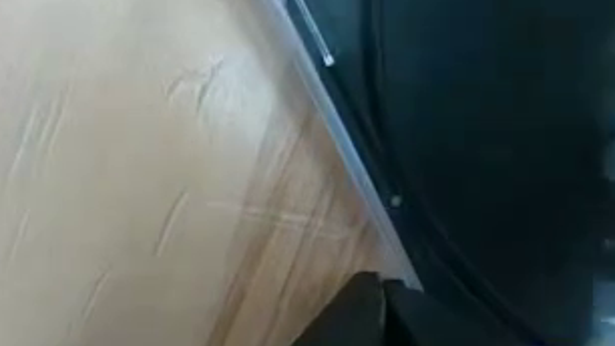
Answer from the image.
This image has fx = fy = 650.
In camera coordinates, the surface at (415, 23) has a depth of 10.1 cm.
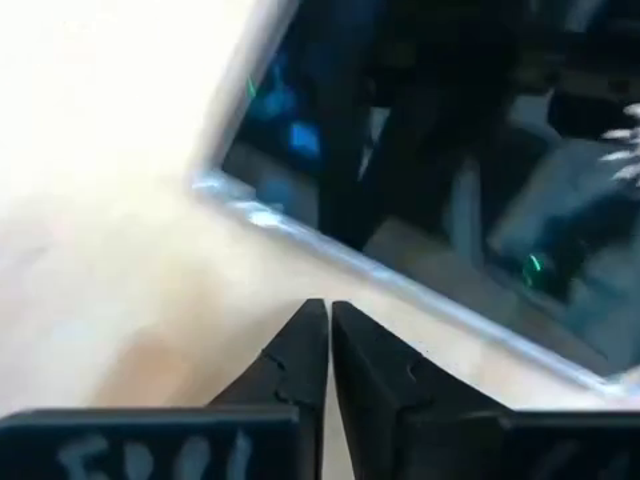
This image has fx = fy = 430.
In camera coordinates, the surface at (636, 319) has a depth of 13.7 cm.
